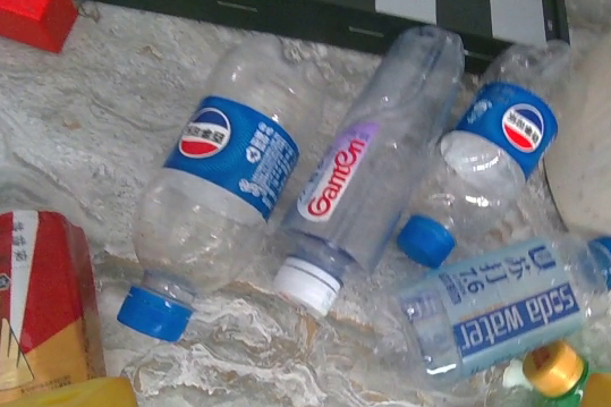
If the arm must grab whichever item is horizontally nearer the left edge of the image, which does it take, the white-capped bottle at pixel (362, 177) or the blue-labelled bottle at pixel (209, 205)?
The blue-labelled bottle
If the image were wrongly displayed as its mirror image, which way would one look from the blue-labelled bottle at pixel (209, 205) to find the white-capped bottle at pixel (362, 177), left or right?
Left
